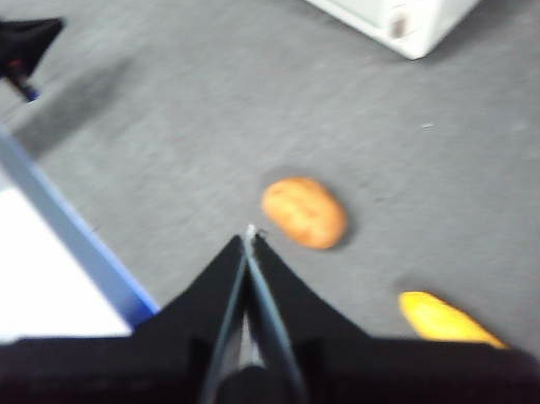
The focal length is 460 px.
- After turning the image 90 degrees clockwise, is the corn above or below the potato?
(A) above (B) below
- B
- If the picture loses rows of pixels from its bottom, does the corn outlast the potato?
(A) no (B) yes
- A
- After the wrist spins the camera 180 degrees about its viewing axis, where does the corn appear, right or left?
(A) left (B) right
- A
